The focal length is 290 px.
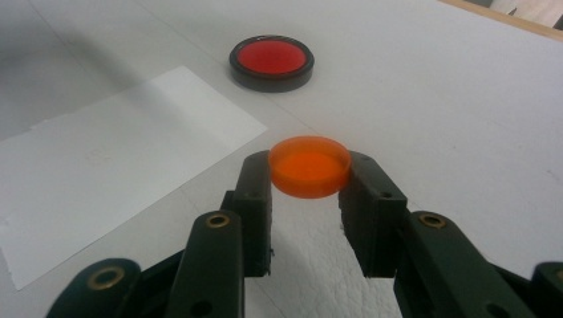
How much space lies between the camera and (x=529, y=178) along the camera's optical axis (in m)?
0.174

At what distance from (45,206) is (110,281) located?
131 millimetres

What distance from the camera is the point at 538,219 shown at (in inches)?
6.10

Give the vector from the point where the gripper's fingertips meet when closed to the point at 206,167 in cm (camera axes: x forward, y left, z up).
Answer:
(5.9, 5.3, 0.1)

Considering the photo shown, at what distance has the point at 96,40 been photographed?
265 millimetres

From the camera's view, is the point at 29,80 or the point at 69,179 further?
the point at 29,80

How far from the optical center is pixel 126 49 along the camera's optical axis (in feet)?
0.839

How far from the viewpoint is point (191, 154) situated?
0.582 feet

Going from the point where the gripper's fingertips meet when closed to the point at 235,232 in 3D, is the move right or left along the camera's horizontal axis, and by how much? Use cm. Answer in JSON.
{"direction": "left", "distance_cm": 1.9}

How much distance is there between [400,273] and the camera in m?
0.072

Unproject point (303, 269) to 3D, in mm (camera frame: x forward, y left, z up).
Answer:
(133, -10, -51)

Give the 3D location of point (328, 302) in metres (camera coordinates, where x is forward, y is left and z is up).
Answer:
(0.124, -0.020, -0.062)

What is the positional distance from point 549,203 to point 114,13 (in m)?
0.398

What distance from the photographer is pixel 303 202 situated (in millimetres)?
157

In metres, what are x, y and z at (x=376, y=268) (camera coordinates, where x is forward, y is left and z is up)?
(0.076, -0.025, -0.029)

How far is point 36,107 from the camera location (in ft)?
0.655

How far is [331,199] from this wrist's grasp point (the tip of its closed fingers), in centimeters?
5.3

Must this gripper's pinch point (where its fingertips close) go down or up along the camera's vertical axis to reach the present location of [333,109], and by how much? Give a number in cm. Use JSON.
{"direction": "up", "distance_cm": 4.3}

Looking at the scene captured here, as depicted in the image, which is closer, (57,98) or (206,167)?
(206,167)

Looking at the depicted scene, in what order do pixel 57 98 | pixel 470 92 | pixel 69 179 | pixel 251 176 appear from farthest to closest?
pixel 470 92
pixel 57 98
pixel 69 179
pixel 251 176

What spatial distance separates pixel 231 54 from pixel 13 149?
0.515 feet

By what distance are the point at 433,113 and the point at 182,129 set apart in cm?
18.0

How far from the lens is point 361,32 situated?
0.296 meters

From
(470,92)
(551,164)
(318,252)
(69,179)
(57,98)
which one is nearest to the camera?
(318,252)

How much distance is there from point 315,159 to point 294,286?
6.1 centimetres

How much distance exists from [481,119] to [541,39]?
0.182 metres

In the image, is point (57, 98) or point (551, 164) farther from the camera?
point (57, 98)
